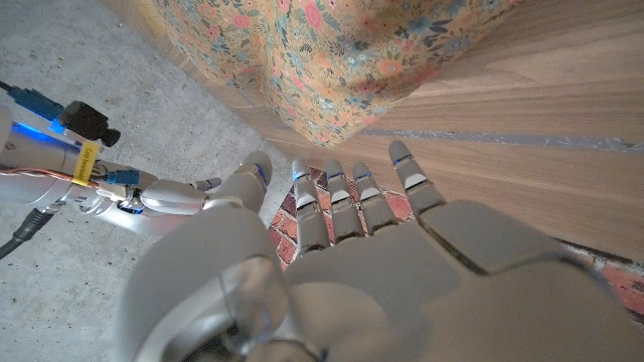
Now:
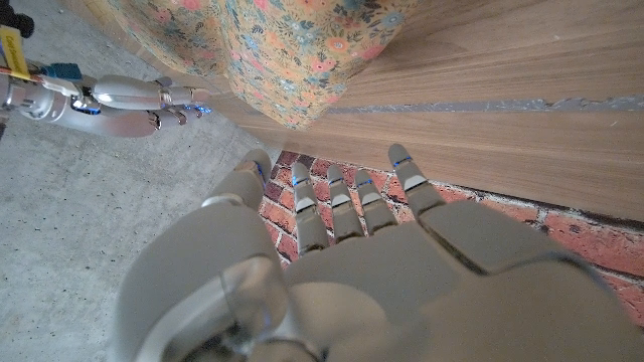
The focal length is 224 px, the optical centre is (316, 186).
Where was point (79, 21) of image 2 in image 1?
[134, 34]
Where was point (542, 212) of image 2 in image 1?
[599, 262]
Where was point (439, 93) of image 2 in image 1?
[490, 123]
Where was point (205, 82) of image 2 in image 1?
[240, 96]
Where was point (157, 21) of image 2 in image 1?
[206, 37]
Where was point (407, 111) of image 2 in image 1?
[449, 138]
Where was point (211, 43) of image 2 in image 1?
[253, 59]
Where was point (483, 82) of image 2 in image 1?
[546, 116]
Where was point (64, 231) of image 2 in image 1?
[94, 226]
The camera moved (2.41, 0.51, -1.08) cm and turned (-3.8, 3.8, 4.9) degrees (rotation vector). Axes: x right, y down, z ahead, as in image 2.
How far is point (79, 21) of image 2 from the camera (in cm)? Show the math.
Match in image 1: (134, 34)
Lens distortion: small, but non-square pixels can throw off triangulation
Estimated depth ≈ 56.6 cm
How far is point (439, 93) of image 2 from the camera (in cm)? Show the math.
Match in image 1: (490, 123)
Lens distortion: small, but non-square pixels can throw off triangulation
Estimated depth ≈ 27.1 cm
